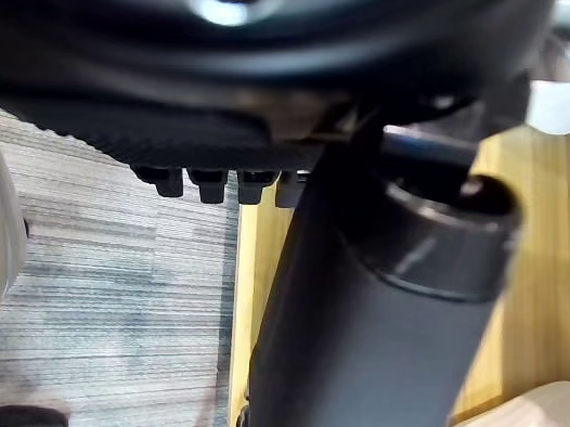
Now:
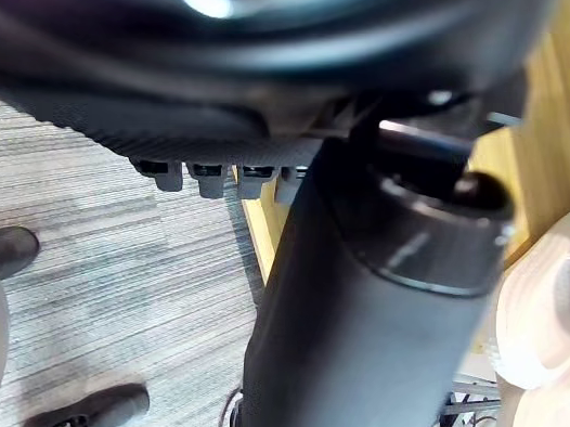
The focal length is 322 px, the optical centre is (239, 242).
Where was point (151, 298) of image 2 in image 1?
[112, 326]
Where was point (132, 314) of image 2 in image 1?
[87, 336]
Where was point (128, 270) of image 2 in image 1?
[101, 289]
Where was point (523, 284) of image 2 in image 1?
out of view
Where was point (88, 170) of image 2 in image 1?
[104, 185]
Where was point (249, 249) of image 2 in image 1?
[230, 311]
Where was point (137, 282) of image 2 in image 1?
[105, 304]
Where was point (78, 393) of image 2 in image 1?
out of view
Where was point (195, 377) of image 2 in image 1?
out of view
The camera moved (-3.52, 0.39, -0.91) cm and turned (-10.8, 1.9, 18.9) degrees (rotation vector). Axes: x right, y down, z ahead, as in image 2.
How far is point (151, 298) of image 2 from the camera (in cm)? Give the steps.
Same point in image 1: (112, 326)
Lens distortion: small
With the camera's turn undone = (112, 326) rotated by (10.8, -1.9, -18.9) degrees = (129, 302)
Parallax in x = 129 - 151 = -22 px
Pixels from centre = 129 - 239 = -110 px
Depth = (focal length × move right - pixels from centre × move ahead) / parallax = (322 × (-3.52) - (-110) × (-0.91)) / (-22) = (-1133.44 - 100.1) / (-22) = -1233.54 / (-22) = 56.1 cm
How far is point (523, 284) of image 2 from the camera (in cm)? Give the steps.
Same point in image 1: out of view, so can't triangulate
Depth ≈ 23.6 cm
